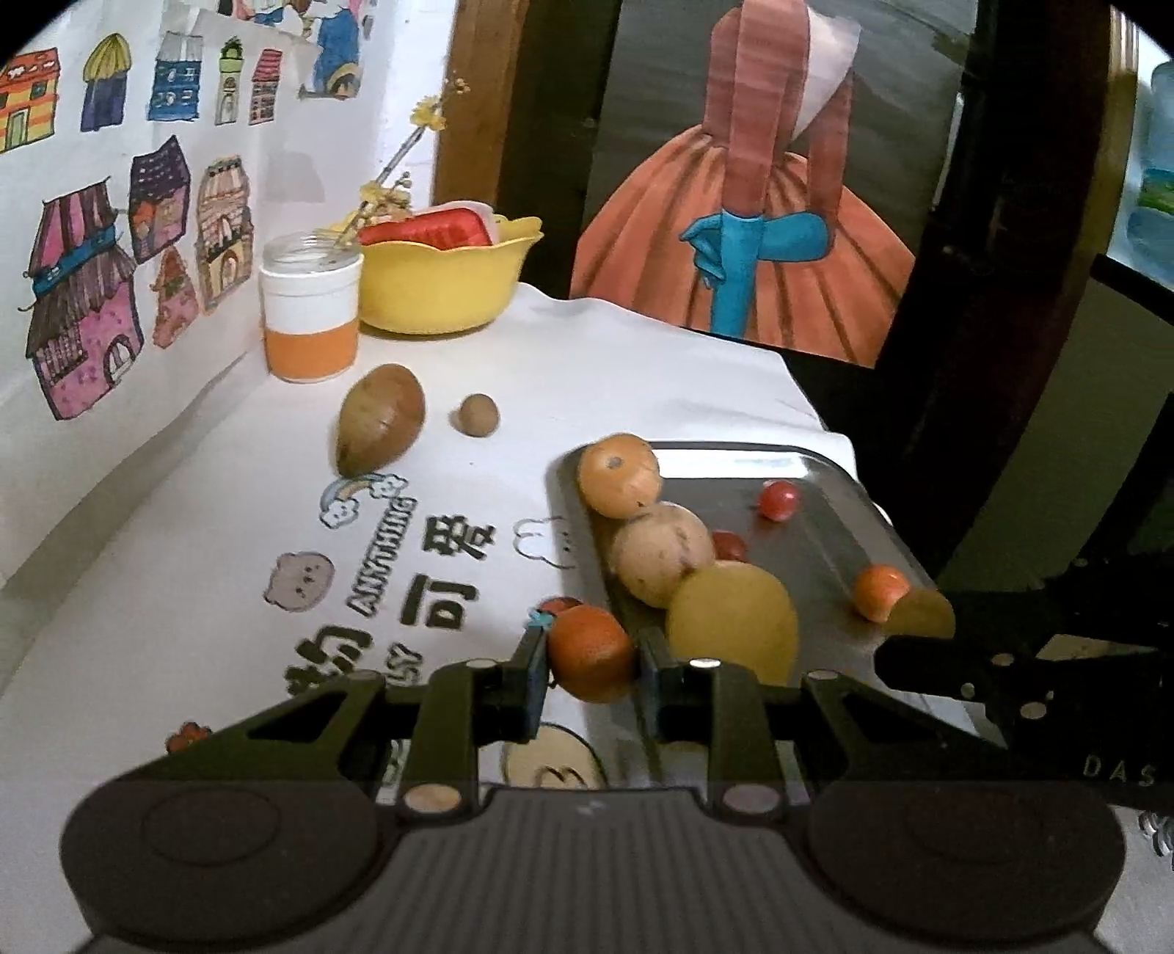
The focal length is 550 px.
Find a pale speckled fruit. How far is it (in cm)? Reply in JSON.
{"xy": [662, 544], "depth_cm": 24.5}
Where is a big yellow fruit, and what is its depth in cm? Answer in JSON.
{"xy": [731, 610], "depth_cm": 20.0}
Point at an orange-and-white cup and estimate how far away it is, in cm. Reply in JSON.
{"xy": [307, 279], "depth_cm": 32.8}
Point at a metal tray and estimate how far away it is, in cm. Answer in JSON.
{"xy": [837, 531], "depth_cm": 32.9}
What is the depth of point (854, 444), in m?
1.051
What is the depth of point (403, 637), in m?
0.224
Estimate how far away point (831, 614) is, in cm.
27.2
